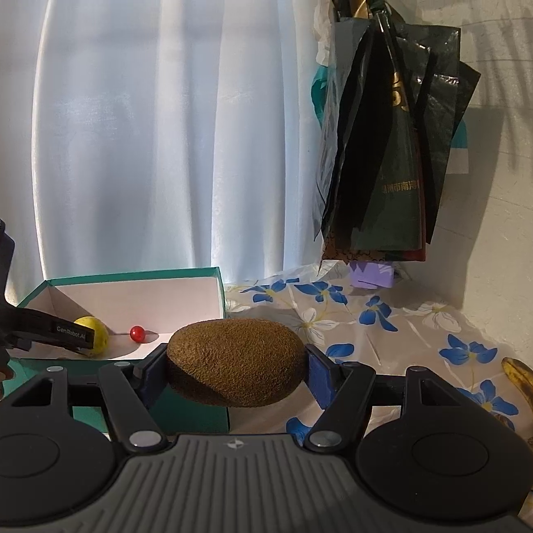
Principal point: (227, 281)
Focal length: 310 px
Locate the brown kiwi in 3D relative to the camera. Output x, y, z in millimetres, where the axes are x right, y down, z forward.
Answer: 1, 33, 115
